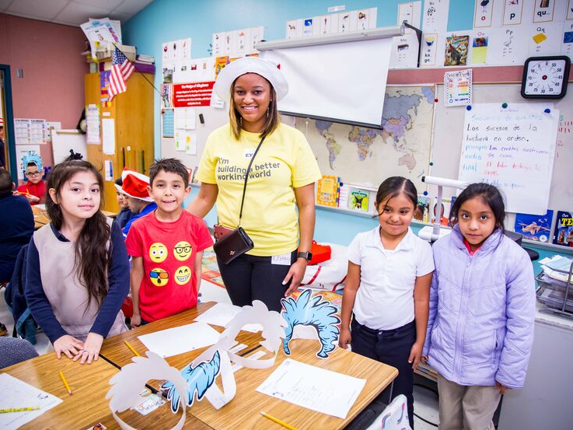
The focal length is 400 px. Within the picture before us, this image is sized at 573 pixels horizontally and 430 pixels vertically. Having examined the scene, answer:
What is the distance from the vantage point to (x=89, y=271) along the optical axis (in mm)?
1390

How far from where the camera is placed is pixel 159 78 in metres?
5.20

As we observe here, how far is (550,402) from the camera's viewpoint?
1663 mm

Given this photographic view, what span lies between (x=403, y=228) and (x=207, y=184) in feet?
2.80

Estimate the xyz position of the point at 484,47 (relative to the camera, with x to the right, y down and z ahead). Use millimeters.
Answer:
(1289, -1087, 2605)

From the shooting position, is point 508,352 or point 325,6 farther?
point 325,6

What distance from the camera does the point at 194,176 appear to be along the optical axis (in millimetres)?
4769

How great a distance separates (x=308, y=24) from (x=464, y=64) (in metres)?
1.46

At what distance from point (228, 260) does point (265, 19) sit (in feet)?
10.2

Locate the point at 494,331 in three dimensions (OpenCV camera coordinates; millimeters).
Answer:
(750, 420, 1442)

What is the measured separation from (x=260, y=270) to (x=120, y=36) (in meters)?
5.19

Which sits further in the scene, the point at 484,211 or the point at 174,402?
the point at 484,211

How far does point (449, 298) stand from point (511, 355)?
0.27 metres

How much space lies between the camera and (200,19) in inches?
178

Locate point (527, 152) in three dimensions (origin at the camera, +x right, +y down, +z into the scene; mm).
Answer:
(1500, -392, 2494)

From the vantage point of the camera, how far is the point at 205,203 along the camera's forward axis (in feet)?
5.87

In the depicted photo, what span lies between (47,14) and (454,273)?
20.2 ft

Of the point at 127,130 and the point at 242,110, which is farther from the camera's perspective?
the point at 127,130

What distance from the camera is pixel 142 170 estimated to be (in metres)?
5.47

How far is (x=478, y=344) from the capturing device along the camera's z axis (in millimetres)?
1452

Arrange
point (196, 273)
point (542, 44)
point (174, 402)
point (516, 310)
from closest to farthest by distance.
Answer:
point (174, 402)
point (516, 310)
point (196, 273)
point (542, 44)

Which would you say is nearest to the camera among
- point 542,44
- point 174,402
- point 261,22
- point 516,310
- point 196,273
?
point 174,402

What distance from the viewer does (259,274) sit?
62.4 inches
